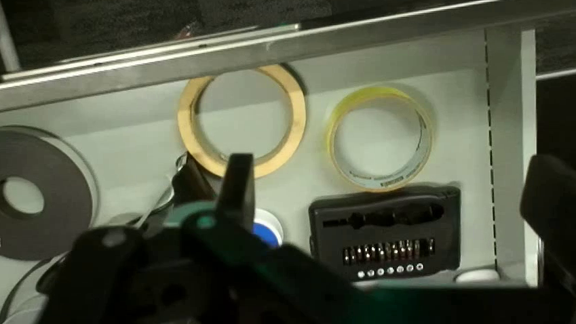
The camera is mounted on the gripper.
Is the point at column 561, row 67 or the point at column 484, row 174 the nearer one? Answer in JSON.
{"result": "point at column 484, row 174"}
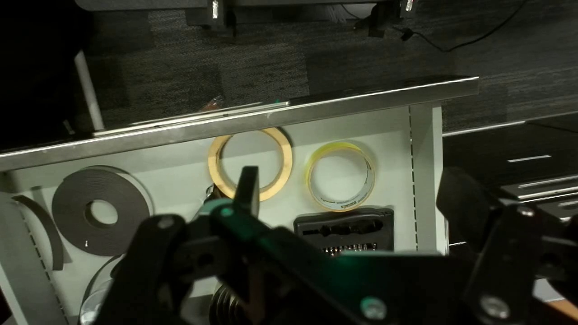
Is the point at column 197, row 52 or the point at column 92, row 193 the nearer one? Answer in JSON.
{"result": "point at column 92, row 193"}
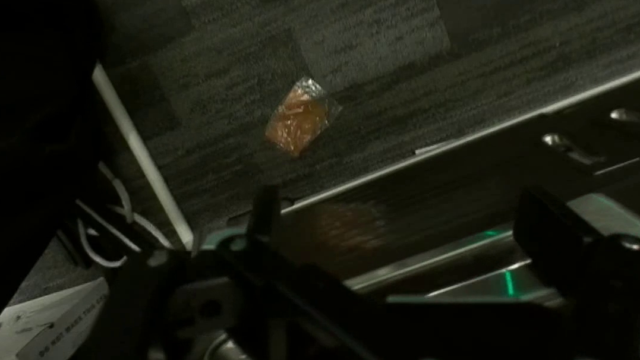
Is the point at column 476, row 1 or the point at column 43, row 321 the nearer one? Answer in JSON.
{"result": "point at column 476, row 1"}
